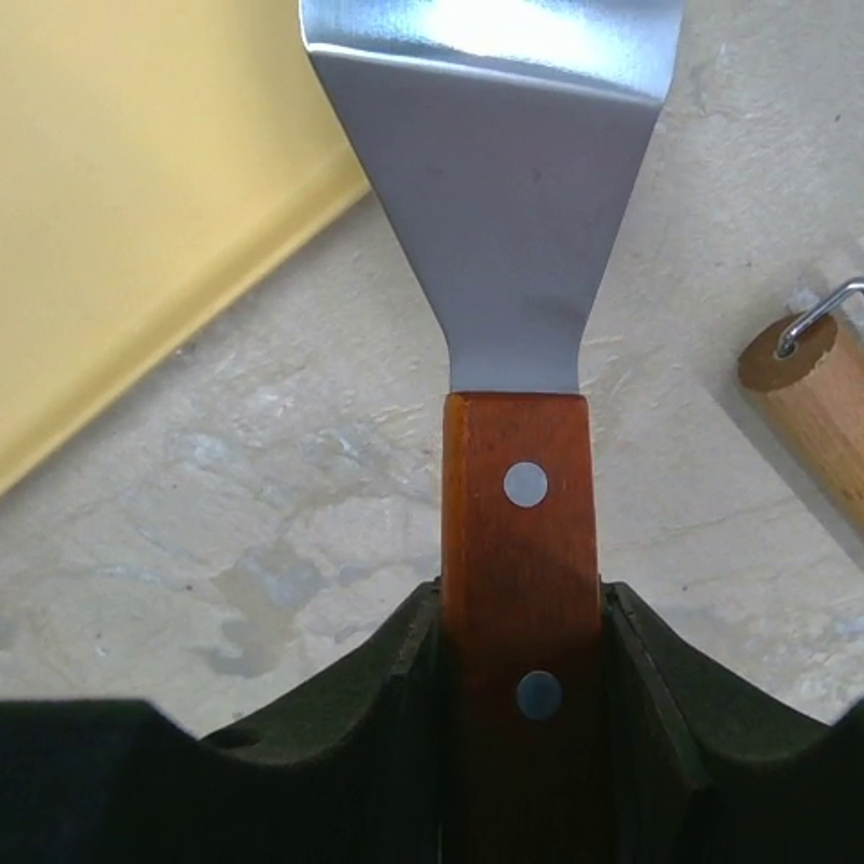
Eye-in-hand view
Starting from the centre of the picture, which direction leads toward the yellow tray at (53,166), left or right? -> Left.
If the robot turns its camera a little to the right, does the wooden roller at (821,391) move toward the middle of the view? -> Yes.
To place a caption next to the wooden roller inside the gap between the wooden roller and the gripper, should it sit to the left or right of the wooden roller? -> Left.
